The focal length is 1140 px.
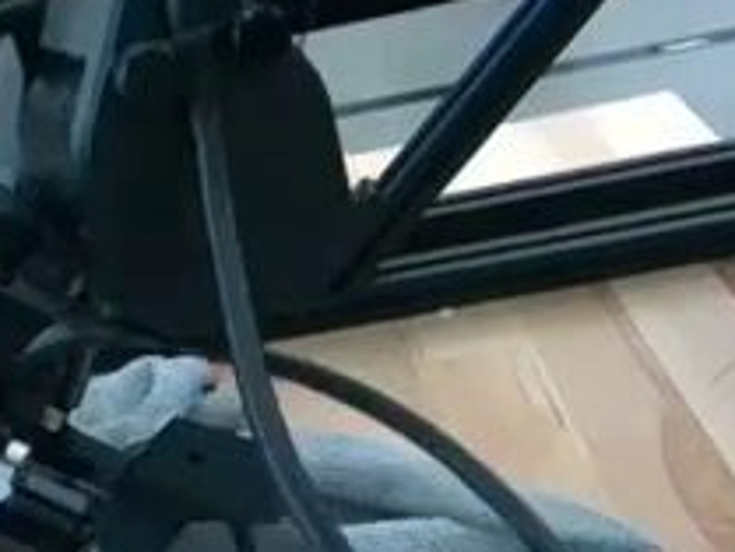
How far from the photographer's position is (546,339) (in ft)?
1.711

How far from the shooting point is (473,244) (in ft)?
1.885

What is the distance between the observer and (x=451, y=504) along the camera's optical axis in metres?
0.404

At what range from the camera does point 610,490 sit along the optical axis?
1.435 ft

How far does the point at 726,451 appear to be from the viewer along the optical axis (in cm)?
44.9

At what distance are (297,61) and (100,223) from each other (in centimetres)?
5.2

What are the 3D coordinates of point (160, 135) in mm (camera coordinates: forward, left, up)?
(227, 42, 28)

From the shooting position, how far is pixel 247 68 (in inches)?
9.13

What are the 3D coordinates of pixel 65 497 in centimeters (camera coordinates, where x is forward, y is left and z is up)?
(30.5, 8.4, -6.1)

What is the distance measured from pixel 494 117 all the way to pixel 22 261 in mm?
280

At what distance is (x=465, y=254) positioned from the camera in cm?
55.9

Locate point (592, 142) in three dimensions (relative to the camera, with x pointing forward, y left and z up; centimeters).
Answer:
(66.4, -11.7, 7.1)

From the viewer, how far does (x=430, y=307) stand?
1.797ft

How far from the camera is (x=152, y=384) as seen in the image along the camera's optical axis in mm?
456

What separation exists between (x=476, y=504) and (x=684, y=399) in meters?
0.117

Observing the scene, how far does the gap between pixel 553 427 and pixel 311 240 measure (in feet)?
0.813
